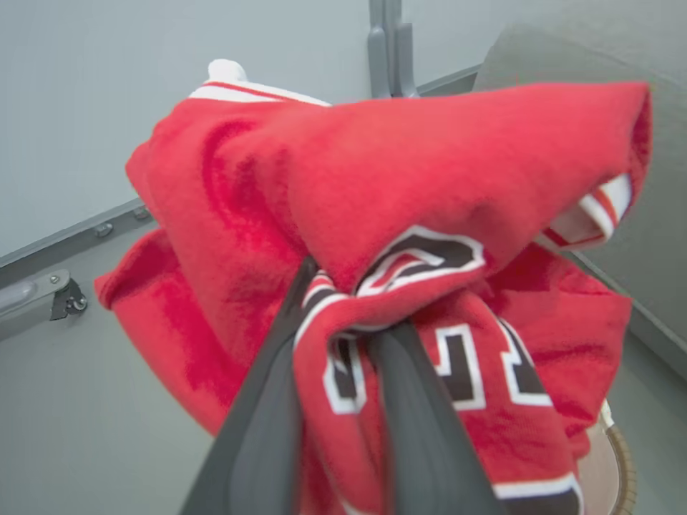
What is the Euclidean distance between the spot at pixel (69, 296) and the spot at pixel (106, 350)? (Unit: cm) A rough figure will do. Roughly 12 centimetres in a straight line.
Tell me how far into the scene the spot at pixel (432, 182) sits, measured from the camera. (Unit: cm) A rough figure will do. Close to 8 centimetres.
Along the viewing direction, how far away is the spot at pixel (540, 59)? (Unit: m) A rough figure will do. About 0.41 metres.
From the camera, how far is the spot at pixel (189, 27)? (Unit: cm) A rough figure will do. The depth is 53 centimetres.
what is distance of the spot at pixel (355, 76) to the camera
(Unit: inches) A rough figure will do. Somewhere near 29 inches.
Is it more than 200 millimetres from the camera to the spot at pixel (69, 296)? yes
